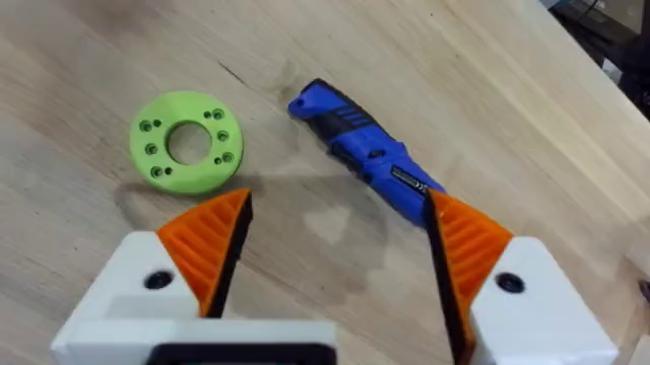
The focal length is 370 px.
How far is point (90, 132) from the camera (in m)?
0.300
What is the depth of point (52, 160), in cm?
29.2
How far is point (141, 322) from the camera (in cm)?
9.9
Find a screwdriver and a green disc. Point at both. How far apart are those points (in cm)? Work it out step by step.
Screwdriver: at (368, 153), depth ~ 32.3 cm
Green disc: at (187, 142), depth ~ 31.8 cm
Difference across the image ~ 15.5 cm
Depth difference = 32.3 - 31.8 = 0.5 cm
Total distance = sqrt(difference across the image**2 + depth difference**2) = sqrt(15.5**2 + 0.5**2) = 15.5 cm
